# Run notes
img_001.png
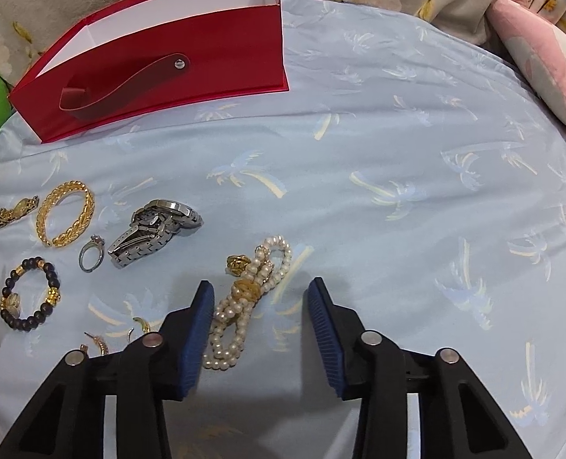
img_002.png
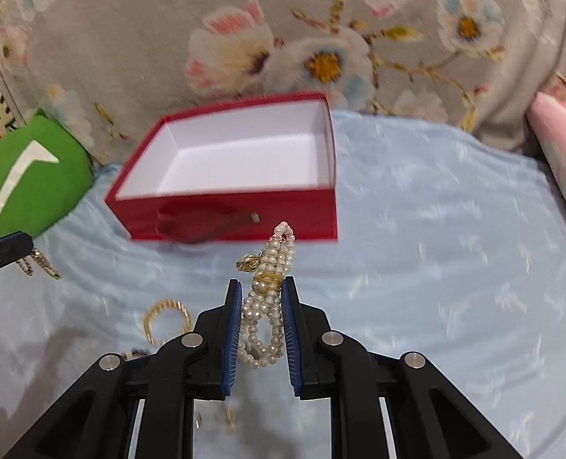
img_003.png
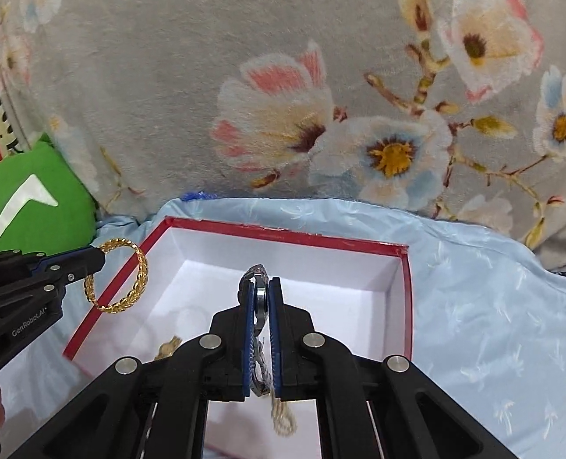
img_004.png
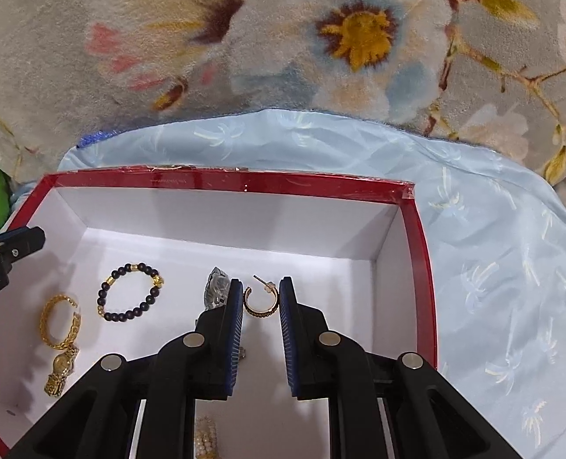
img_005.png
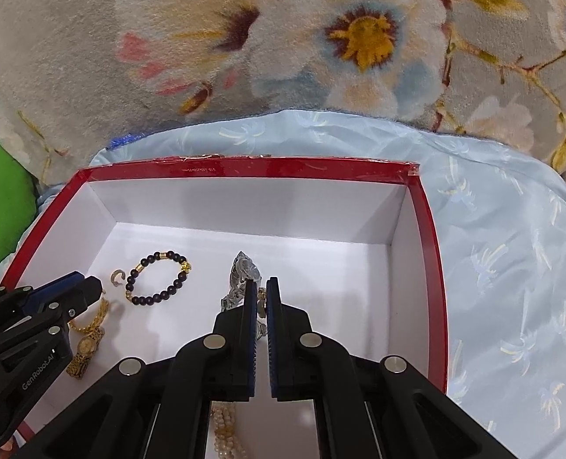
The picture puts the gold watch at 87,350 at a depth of 18.5 cm.
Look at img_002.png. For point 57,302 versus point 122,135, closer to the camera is point 57,302.
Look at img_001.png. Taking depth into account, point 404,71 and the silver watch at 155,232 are 33.2 cm apart.
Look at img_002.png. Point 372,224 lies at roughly 35.9 cm from the camera.
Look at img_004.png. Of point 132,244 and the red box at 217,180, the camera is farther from point 132,244.
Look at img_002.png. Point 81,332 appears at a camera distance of 26.6 cm.
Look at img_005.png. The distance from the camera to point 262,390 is 16.6 cm.
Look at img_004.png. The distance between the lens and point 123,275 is 22.1 cm.
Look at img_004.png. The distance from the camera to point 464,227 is 21.2 cm.
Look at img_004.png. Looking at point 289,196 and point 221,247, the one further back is point 221,247.
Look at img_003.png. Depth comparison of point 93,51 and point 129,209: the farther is point 129,209.
